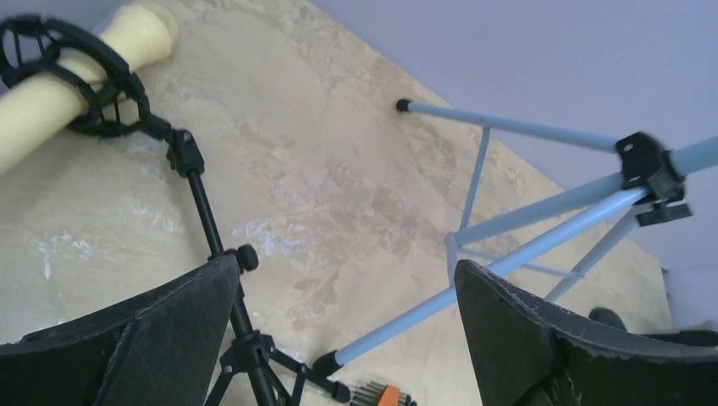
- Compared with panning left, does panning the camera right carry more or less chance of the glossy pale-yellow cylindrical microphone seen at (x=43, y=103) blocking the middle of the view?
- less
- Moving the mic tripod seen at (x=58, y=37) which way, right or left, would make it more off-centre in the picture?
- left
